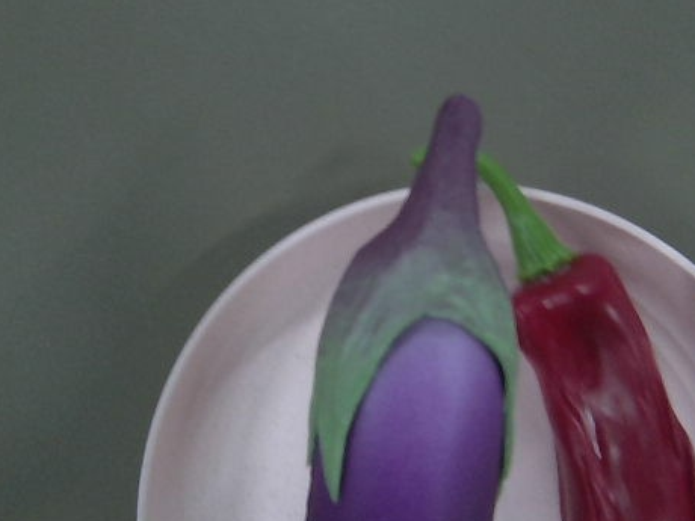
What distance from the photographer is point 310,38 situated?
252 mm

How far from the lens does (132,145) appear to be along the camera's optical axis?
251 millimetres

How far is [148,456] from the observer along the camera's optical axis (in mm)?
210

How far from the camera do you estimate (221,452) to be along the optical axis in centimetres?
22.7

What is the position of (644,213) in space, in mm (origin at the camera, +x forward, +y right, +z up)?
(237, 99, 16)

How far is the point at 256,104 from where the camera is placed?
9.83 inches

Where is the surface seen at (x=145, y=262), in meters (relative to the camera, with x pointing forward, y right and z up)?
(0.245, -0.071, -0.001)

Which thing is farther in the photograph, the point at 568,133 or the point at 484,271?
the point at 568,133

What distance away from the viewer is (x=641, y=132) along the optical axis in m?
0.241

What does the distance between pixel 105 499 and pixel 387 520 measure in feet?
0.532

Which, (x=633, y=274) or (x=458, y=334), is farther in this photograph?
(x=633, y=274)

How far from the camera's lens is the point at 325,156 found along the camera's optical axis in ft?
0.807

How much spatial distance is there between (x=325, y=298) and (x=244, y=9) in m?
0.110

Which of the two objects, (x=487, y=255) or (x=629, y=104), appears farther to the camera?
(x=629, y=104)

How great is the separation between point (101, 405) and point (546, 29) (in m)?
0.202

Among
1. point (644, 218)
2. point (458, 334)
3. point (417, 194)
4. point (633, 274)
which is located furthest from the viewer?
point (644, 218)

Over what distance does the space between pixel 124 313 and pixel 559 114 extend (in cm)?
16.6

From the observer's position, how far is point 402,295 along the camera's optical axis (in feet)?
0.386

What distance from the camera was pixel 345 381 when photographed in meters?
0.116

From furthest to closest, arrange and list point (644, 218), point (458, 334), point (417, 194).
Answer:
point (644, 218) > point (417, 194) > point (458, 334)

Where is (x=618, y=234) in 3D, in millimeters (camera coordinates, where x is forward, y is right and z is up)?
(208, 79, 7)

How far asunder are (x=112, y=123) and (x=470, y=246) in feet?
0.563

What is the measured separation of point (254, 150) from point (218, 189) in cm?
1.9
